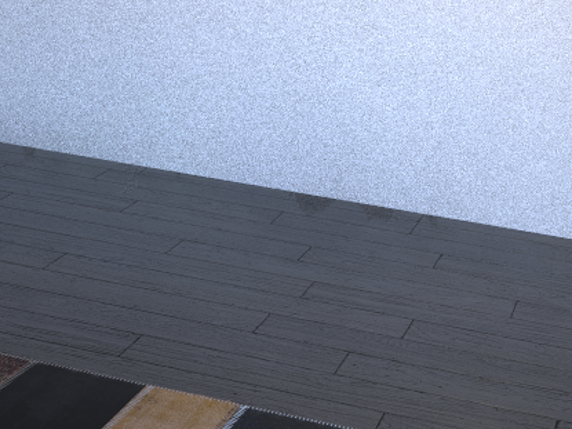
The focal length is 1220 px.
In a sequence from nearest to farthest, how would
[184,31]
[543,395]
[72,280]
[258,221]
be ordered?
[543,395]
[72,280]
[258,221]
[184,31]

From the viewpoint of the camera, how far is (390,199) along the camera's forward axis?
4.35 metres

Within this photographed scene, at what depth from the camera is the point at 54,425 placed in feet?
8.48

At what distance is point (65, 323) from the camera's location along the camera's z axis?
3.14 metres

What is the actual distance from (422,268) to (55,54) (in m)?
1.69

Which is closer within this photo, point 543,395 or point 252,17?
point 543,395

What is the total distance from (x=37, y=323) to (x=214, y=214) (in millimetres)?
1107

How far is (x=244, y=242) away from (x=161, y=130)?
2.78 ft

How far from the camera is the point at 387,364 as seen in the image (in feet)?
10.0

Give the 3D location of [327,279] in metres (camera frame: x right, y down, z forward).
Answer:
(0.12, 0.19, 3.61)

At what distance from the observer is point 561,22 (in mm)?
4023

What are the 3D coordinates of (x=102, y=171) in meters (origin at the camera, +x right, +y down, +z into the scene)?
(-0.67, -0.15, 4.50)

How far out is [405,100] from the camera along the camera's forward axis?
4.24 metres

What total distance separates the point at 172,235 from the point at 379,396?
122cm

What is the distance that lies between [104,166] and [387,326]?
1653 mm

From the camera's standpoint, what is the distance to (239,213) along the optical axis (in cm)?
416

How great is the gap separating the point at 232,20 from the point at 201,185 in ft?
1.94

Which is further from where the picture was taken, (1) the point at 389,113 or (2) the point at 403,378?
(1) the point at 389,113

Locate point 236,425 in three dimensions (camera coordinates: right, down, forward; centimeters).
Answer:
(-11, 46, 265)

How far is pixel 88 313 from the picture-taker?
321 centimetres

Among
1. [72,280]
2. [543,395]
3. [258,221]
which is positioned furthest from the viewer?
[258,221]

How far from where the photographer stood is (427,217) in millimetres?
4295

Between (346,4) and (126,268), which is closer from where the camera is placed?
(126,268)
